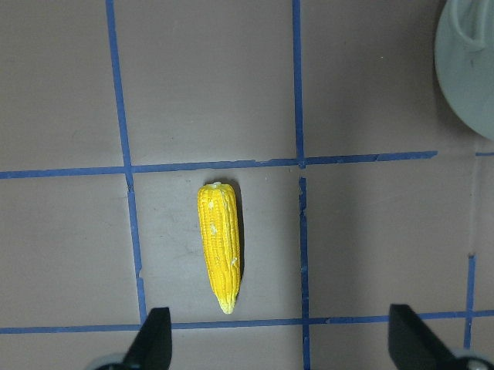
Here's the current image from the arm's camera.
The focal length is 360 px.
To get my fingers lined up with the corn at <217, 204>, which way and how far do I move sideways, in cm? 5 centimetres left.
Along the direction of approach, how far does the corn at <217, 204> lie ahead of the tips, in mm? 295 millimetres ahead.
